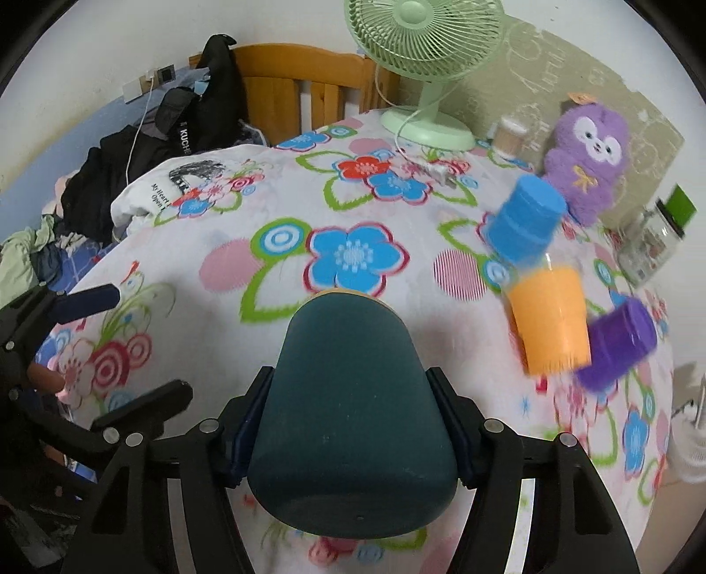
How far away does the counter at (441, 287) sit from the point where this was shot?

It's about 216 mm away.

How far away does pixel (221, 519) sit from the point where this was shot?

It's about 42 mm away.

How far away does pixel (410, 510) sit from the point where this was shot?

It's about 61 mm away.

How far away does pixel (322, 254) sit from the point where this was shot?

It's about 226 mm away.

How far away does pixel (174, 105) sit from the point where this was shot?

It's about 533 mm away.

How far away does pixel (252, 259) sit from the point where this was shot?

It's about 219 mm away.

